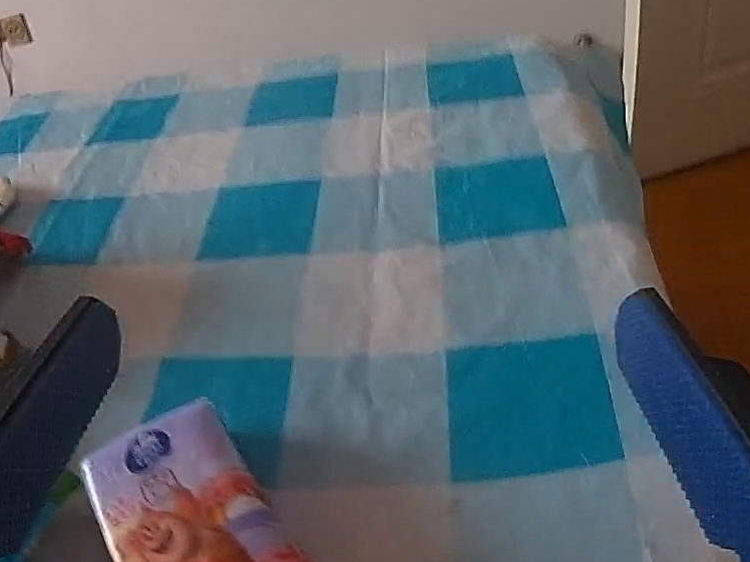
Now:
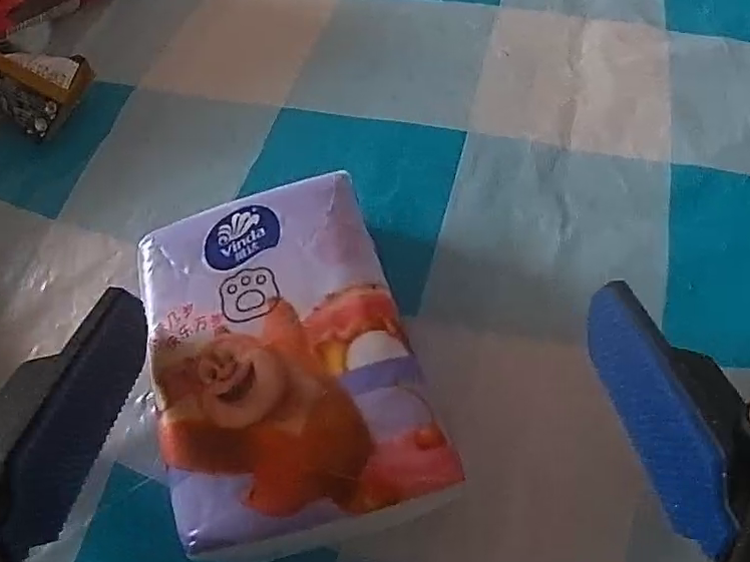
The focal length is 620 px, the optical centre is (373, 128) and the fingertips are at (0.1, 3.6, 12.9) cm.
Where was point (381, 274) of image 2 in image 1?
[241, 462]
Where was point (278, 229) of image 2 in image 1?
[170, 443]
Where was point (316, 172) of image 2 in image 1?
[188, 401]
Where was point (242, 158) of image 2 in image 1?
[140, 399]
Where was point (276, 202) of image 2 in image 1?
[165, 426]
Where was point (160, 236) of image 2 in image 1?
[94, 458]
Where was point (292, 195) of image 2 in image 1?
[175, 420]
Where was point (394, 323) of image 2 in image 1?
[255, 490]
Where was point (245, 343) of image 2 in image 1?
[162, 515]
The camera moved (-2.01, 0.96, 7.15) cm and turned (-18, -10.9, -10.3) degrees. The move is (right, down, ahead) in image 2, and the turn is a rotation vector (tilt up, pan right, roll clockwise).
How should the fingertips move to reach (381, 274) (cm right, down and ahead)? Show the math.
Match in image 1: (241, 462)
Lens distortion: too large to triangulate
Depth by eye ≈ 12.1 cm
Right of the camera = (x − centre x) × depth / focal length = (381 − 373) × 12.1 / 620 = 0.2 cm
Down from the camera = (y − centre y) × depth / focal length = (274 − 128) × 12.1 / 620 = 2.8 cm
Offset = (right, down, depth) − fingertips = (0.2, 2.8, 12.1) − (0.1, 3.6, 12.9) = (0.1, -0.8, -0.8) cm
Between the fingers? yes
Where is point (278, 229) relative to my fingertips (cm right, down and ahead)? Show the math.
Match in image 1: (170, 443)
Lens distortion: too large to triangulate
Depth by eye ≈ 12.7 cm
Right of the camera = (x − centre x) × depth / focal length = (278 − 373) × 12.7 / 620 = -1.9 cm
Down from the camera = (y − centre y) × depth / focal length = (229 − 128) × 12.7 / 620 = 2.1 cm
Offset = (right, down, depth) − fingertips = (-1.9, 2.1, 12.7) − (0.1, 3.6, 12.9) = (-2.0, -1.5, -0.2) cm
Between the fingers? maybe
